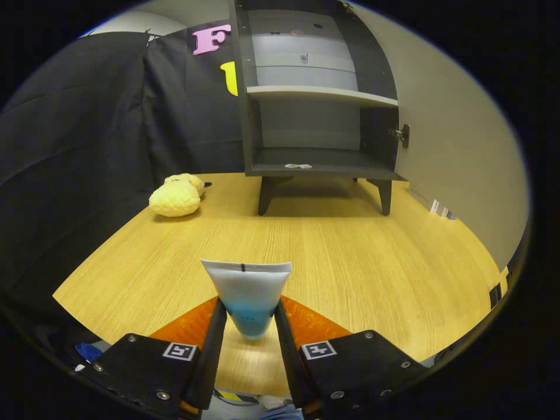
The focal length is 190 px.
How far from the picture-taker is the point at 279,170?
0.118m

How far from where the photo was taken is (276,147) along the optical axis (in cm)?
18.3

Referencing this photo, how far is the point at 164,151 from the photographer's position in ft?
0.794

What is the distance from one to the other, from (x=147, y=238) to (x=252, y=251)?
83 mm

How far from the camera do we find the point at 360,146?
0.584ft

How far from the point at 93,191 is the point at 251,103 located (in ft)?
0.825

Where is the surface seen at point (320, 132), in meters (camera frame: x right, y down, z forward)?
(0.043, -0.088, 0.175)

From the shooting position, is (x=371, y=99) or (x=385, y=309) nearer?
(x=385, y=309)

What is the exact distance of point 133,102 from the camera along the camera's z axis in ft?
0.612

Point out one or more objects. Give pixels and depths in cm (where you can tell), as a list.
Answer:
- black cloth wall (79, 152)
- yellow plush toy (177, 195): 12.9 cm
- wooden table (342, 263): 9.5 cm
- latch (402, 135): 9.5 cm
- dark bottom shelf (318, 160): 14.0 cm
- dark cabinet (311, 116): 16.7 cm

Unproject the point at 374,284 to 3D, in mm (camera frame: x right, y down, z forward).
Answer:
(49, 41, 80)

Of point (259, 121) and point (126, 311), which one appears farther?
point (259, 121)

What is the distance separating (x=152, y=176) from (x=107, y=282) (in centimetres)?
23.4

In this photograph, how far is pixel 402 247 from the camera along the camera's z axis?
103mm

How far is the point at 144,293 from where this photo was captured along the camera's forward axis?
0.072 metres

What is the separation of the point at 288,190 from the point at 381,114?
11.9cm

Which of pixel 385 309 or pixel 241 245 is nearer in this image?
pixel 385 309

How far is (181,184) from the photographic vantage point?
0.444 ft
